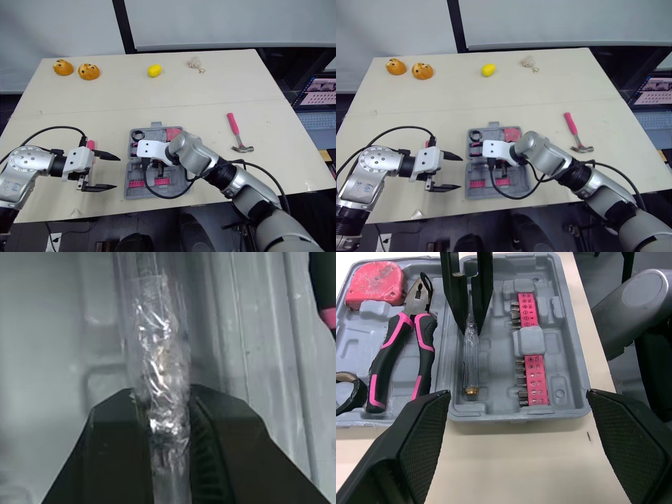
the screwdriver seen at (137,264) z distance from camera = 97 millimeters.
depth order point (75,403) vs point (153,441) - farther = Point (75,403).
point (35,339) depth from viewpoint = 114 millimeters.
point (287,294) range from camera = 110 millimeters.
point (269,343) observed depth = 109 millimeters.
